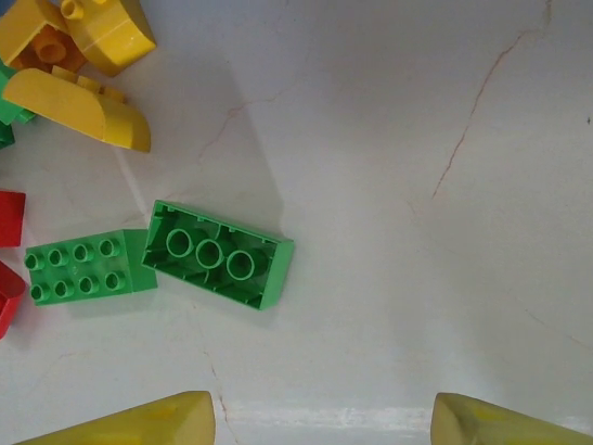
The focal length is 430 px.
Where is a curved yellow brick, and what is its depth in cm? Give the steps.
Location: (67, 98)
Endpoints: (73, 128), (92, 82)
Size in pixels = sqrt((92 - 73)**2 + (128 - 82)**2) = 50 px
Physical size ~ 2.4 cm
Distance = focal length * physical size / size in pixels = 430 * 2.4 / 50 = 20.6 cm
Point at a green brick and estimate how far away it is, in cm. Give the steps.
Location: (239, 263)
Endpoints: (148, 235), (284, 277)
Size in pixels = sqrt((284 - 148)**2 + (277 - 235)**2) = 142 px
Physical size ~ 6.6 cm
Distance = focal length * physical size / size in pixels = 430 * 6.6 / 142 = 20.0 cm
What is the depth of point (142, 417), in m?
0.08
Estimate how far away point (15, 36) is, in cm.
19.7
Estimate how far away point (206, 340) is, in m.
0.22
